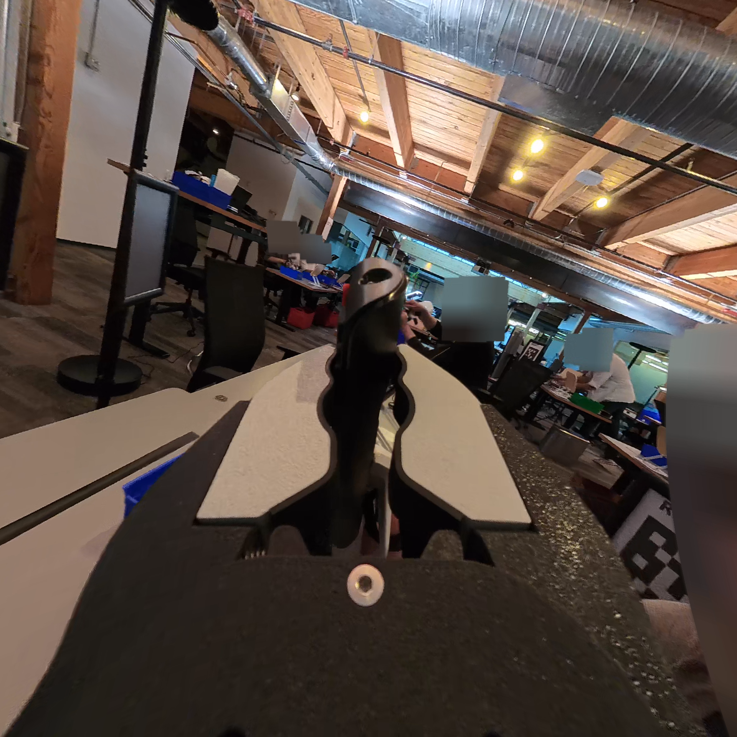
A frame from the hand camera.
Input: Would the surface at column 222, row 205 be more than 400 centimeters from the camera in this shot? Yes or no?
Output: No.
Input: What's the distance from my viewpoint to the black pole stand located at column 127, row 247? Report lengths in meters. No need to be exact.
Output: 0.70
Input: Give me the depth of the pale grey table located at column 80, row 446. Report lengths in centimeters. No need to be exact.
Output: 51
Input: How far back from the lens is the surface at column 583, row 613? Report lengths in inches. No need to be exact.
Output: 2
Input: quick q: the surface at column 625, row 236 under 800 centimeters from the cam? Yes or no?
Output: Yes.
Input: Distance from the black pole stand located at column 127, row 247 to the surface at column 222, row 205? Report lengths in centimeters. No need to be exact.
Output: 172
